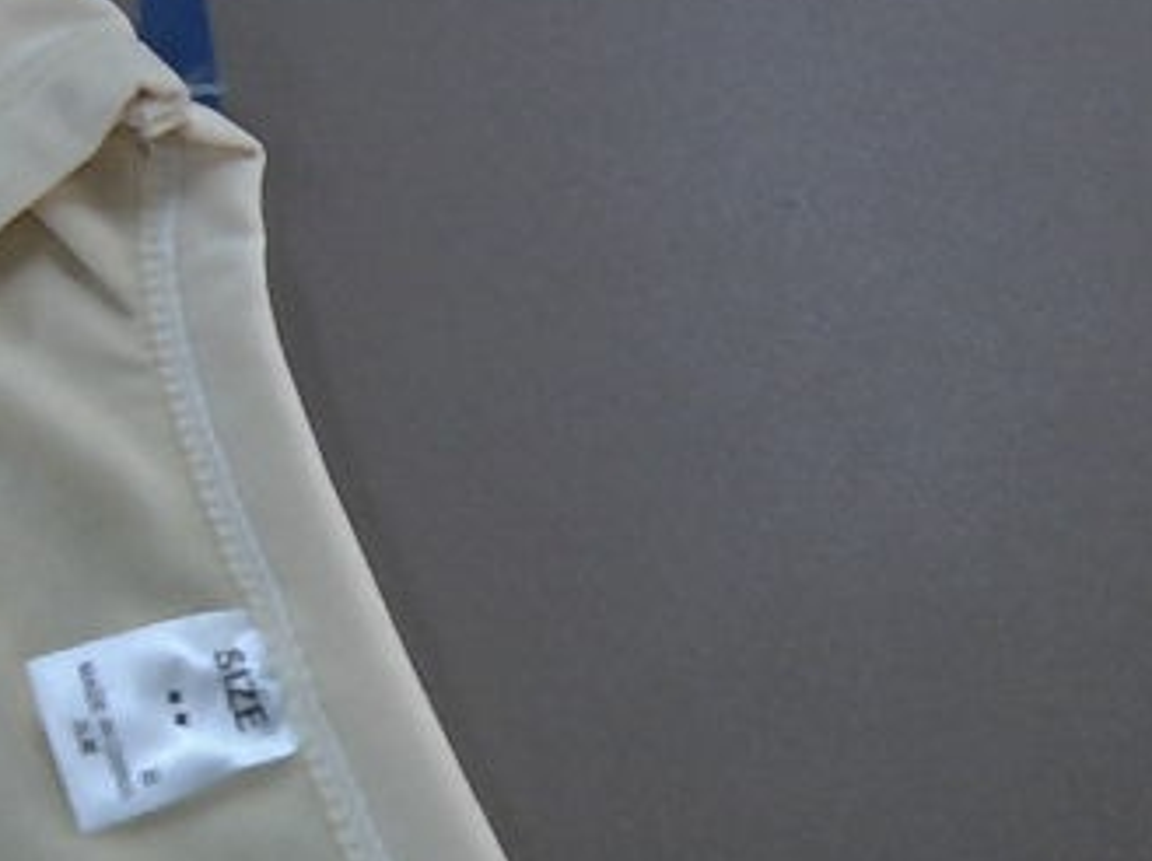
Prompt: how wide the white neck label is?
Response: 2.5 cm.

